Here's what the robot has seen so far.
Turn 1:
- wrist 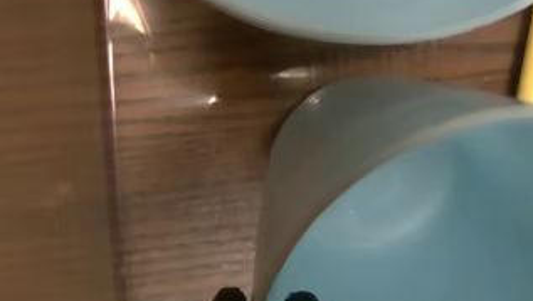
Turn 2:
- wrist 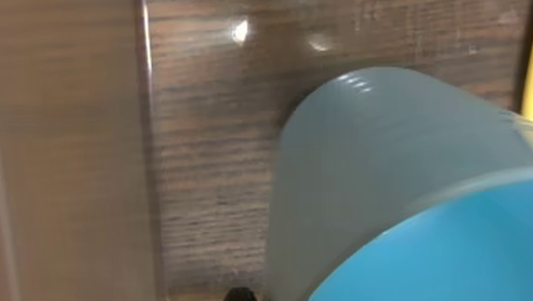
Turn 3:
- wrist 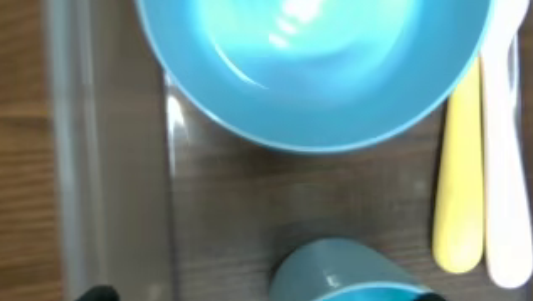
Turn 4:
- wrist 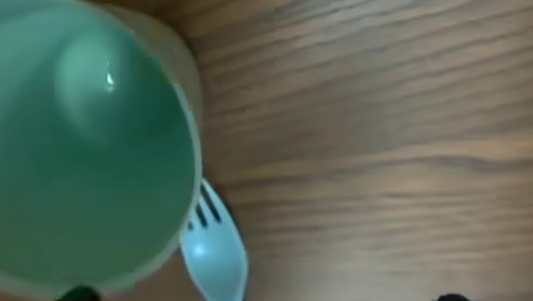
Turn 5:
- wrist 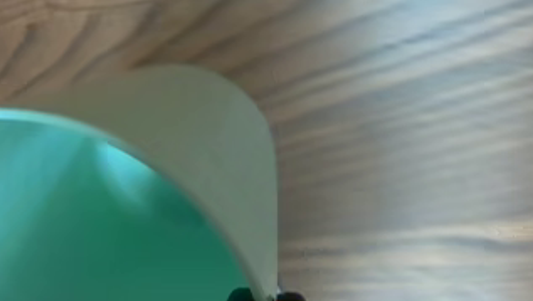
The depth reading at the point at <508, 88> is 23.3 centimetres.
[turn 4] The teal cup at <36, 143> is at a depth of 18.1 centimetres.
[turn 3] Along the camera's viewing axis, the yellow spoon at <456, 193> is 24.0 centimetres out.
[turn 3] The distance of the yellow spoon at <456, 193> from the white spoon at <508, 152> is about 2.9 centimetres.
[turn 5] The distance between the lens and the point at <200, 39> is 24.2 centimetres.
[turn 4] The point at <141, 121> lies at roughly 20.7 centimetres from the camera.
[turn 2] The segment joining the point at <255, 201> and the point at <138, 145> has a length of 4.1 centimetres.
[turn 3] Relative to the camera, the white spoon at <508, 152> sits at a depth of 23.9 centimetres.
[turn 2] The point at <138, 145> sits 17.5 centimetres from the camera.
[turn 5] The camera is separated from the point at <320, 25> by 23.6 centimetres.
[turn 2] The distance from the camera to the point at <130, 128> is 17.3 centimetres.
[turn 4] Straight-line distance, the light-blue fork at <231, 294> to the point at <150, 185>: 7.0 centimetres.
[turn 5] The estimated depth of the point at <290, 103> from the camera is 24.5 centimetres.
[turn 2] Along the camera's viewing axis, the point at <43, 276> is 18.6 centimetres out.
